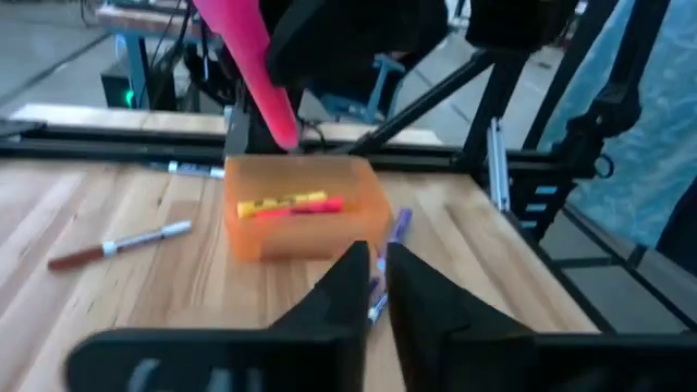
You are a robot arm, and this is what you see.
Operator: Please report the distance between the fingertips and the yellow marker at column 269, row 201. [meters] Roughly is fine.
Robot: That's about 0.37 m.
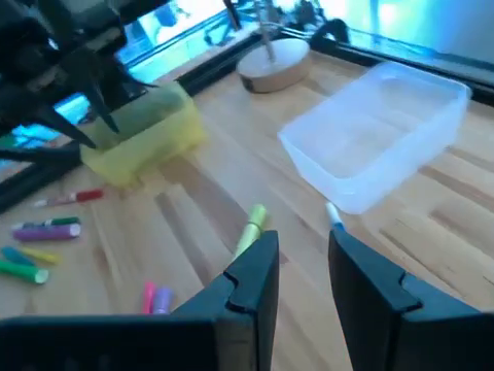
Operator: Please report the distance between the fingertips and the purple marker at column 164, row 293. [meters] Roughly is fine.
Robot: That's about 0.29 m.
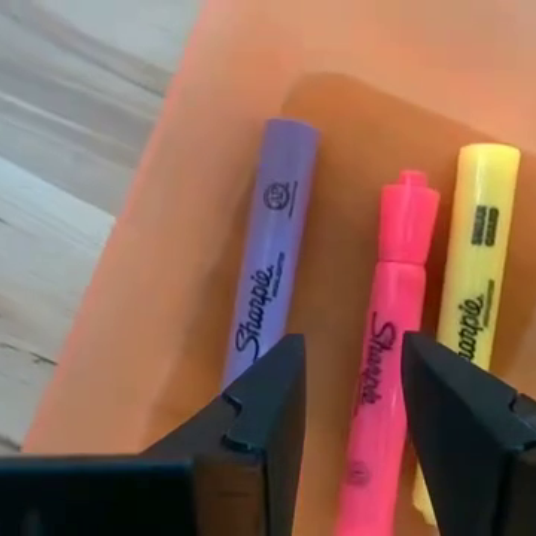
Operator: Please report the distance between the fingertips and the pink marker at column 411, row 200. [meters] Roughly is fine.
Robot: That's about 0.06 m.
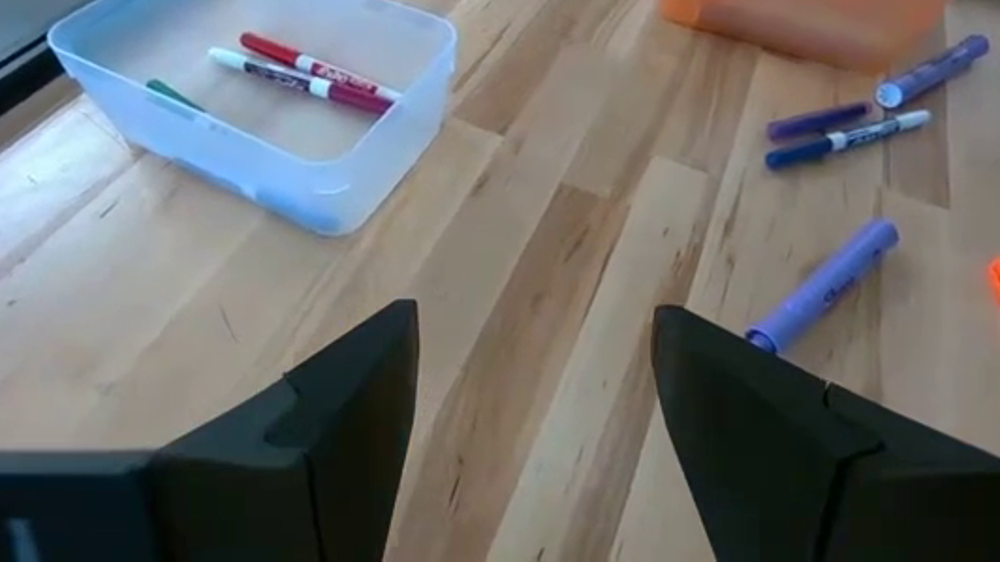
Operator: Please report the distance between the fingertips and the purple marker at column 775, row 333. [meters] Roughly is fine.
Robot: That's about 0.22 m.
